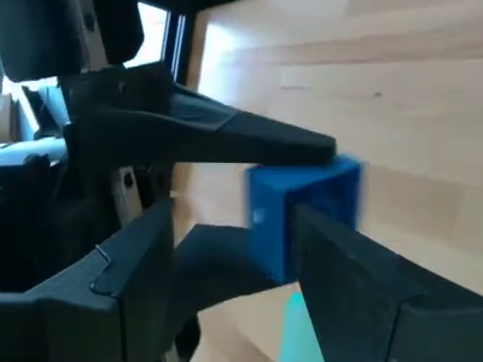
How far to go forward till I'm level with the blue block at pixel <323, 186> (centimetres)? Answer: ~1.4 centimetres
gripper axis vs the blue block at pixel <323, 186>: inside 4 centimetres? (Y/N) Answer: Y
